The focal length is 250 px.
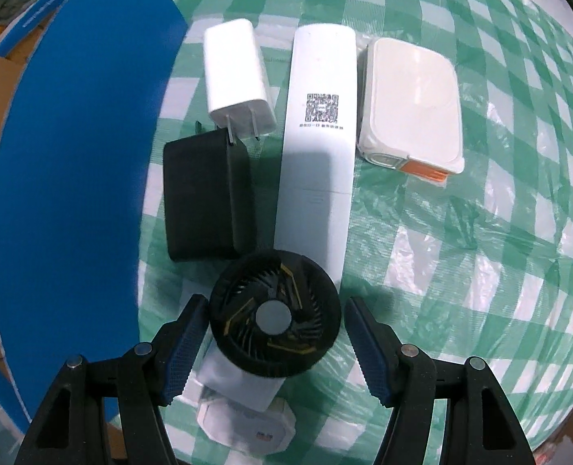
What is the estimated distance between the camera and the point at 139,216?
0.151m

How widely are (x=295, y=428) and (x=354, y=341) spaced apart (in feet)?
0.357

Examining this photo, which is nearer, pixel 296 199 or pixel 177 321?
pixel 177 321

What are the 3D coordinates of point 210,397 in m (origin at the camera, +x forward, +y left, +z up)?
(0.136, 0.049, -0.110)

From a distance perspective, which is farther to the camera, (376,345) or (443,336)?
(443,336)

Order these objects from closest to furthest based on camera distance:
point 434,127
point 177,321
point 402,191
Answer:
point 177,321 < point 434,127 < point 402,191

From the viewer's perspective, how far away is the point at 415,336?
135 mm

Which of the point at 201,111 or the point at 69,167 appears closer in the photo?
the point at 69,167

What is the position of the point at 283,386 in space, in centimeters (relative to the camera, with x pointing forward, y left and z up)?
(14.6, 0.1, -10.2)

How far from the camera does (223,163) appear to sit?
4.46 inches

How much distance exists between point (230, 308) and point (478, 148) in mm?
178

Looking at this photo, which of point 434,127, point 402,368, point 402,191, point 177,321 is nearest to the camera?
point 402,368

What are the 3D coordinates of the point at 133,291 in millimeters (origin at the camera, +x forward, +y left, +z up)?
(151, 107, -41)

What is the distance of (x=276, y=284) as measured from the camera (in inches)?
4.19

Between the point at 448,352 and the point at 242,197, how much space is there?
0.166m

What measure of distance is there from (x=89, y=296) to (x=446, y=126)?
0.224 m

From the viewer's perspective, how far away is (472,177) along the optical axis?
0.128 metres

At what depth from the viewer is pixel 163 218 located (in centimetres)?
15.3

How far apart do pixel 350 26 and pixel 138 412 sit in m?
0.229

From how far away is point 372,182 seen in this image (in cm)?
13.8

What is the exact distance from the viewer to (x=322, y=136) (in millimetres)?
129

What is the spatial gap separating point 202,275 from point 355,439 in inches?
6.59

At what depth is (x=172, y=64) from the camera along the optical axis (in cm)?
14.6
